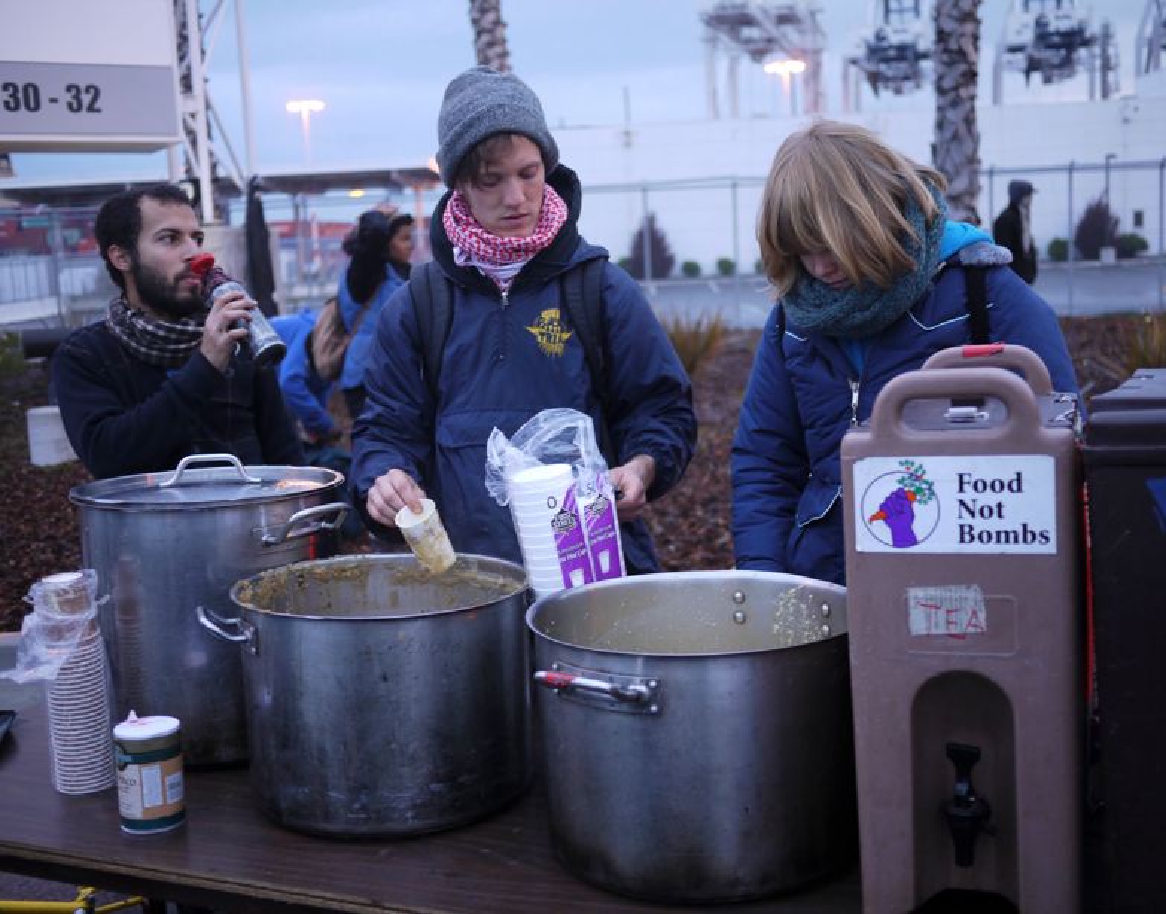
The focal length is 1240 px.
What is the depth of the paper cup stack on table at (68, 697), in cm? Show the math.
Endpoints: (64, 572), (88, 794)
Physical size ≈ 36.5 cm
Size in pixels = sqrt((88 - 64)^2 + (794 - 572)^2) = 223 px
Depth = focal length * physical size / size in pixels = 1240 * 36.5 / 223 = 203.0 cm
